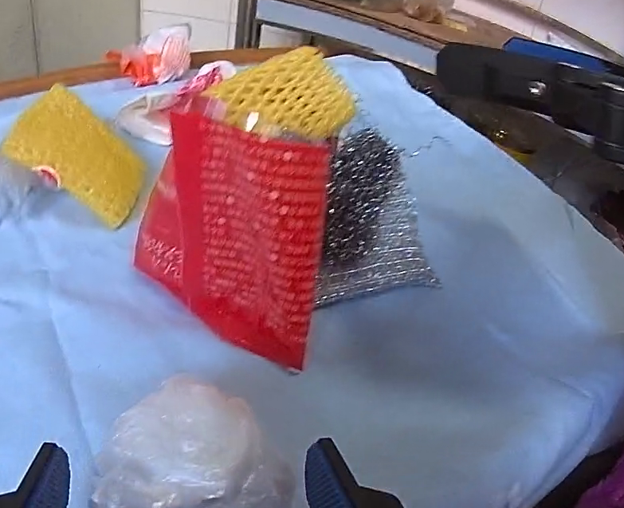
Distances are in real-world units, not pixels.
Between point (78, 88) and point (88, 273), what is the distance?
0.769 ft

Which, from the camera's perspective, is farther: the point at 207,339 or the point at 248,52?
the point at 248,52

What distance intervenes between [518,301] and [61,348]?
9.90 inches

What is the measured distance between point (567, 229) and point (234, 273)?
11.52 inches

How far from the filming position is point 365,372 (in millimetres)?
214

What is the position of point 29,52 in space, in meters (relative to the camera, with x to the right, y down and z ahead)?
(-0.533, -0.433, 0.815)

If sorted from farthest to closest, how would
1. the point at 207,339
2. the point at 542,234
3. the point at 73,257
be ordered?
1. the point at 542,234
2. the point at 73,257
3. the point at 207,339

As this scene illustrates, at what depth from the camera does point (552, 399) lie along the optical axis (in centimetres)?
22.3

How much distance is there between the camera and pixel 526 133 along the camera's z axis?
90.7cm

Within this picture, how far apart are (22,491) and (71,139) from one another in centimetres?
20.5

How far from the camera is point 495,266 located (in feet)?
0.991

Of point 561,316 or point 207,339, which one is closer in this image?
point 207,339

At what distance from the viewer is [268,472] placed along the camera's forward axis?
124 millimetres

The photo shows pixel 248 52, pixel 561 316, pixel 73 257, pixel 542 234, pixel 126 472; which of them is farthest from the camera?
pixel 248 52

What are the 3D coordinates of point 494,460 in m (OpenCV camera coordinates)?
(0.083, 0.083, 0.189)

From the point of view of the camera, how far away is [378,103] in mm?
456

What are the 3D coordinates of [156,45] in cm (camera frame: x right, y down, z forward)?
(-12.0, -18.0, 37.5)

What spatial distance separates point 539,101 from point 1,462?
224mm

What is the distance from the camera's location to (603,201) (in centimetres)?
95.7

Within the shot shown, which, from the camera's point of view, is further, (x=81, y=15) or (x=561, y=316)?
(x=81, y=15)

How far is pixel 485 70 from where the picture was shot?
0.153 meters

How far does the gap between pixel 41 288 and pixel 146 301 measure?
5.2 cm

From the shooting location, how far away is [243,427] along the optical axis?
124 mm
